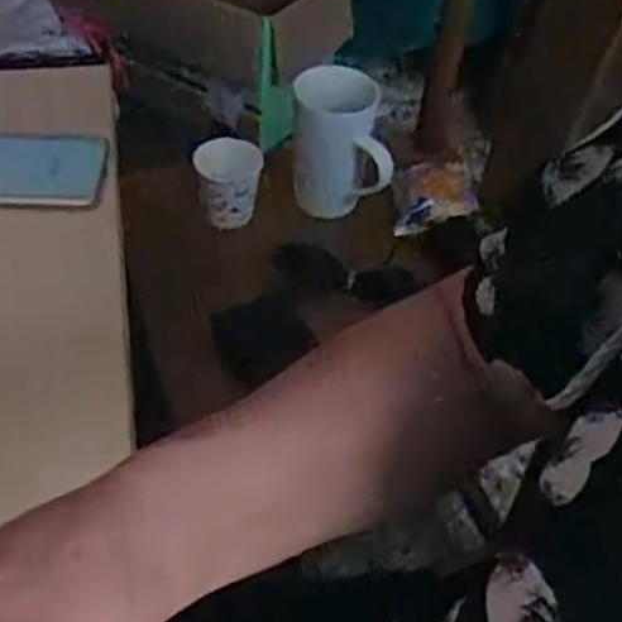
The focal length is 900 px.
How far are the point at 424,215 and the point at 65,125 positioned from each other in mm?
375

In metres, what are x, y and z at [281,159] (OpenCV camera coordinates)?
(-0.031, -0.161, 0.951)

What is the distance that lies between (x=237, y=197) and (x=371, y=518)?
1.903 feet

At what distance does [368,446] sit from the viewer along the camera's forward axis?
14.78 inches

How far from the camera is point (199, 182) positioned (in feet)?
2.986

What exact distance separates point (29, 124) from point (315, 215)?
302 millimetres

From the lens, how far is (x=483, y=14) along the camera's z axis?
0.995m

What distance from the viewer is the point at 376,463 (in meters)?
0.381

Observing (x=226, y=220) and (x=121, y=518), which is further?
(x=226, y=220)

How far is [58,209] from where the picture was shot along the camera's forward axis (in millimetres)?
660

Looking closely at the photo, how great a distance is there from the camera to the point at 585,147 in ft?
1.172

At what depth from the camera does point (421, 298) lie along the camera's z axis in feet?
1.428

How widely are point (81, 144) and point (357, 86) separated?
0.355 metres

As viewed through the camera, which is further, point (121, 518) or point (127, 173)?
point (127, 173)

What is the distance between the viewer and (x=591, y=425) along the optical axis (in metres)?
0.276

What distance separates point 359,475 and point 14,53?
0.883m

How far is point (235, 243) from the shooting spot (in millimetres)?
936

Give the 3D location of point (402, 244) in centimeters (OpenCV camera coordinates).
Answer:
(9.6, -7.0, 94.0)

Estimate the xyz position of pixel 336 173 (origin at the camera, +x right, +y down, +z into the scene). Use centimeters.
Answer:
(2.7, -14.3, 92.8)

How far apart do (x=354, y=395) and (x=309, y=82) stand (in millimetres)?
621
